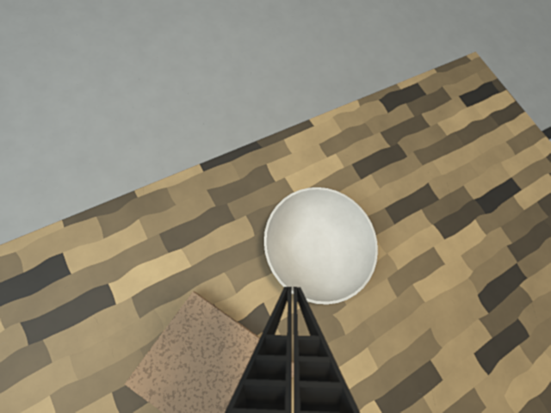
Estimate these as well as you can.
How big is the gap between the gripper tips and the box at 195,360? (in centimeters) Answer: 29.6
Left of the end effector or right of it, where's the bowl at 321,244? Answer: right
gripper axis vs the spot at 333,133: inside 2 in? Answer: no
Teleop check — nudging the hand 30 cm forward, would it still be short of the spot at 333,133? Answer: yes
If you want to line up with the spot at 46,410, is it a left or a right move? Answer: left
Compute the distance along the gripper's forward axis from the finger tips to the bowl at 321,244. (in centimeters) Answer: 27.6
